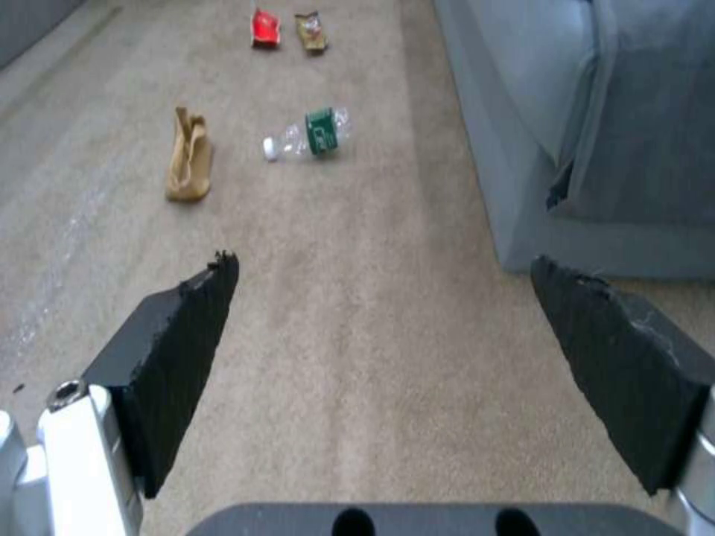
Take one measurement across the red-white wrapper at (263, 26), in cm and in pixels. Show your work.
True size ~ 8.6 cm
Edge pixels: (250, 26), (279, 26)
Size in the image = 279 - 250 = 29 px
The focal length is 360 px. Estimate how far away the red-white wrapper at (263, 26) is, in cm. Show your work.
Distance = focal length * true size / size in the image = 360 * 8.6 / 29 = 106.8 cm
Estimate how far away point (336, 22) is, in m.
1.140
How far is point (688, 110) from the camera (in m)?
0.348
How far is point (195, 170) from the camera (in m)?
0.686
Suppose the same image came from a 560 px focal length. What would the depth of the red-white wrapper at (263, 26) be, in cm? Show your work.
Distance = focal length * true size / size in the image = 560 * 8.6 / 29 = 166.1 cm
